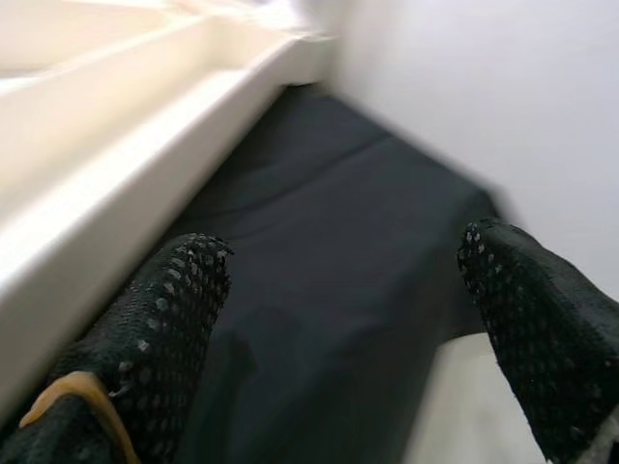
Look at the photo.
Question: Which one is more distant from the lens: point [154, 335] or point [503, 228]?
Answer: Point [503, 228] is further.

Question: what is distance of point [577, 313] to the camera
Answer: I'd say 0.061 m.

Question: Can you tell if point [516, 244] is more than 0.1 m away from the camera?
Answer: no

